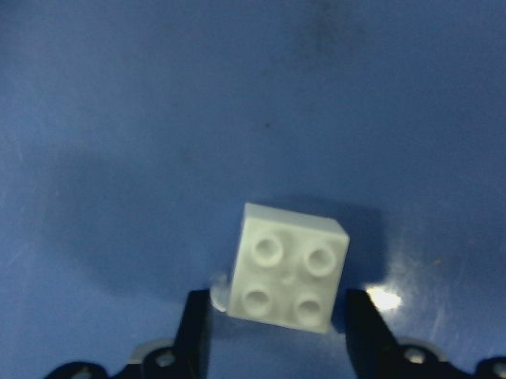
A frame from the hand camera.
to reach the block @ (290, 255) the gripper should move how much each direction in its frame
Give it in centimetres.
0.1 centimetres to the right, 2.9 centimetres up and 2.2 centimetres back
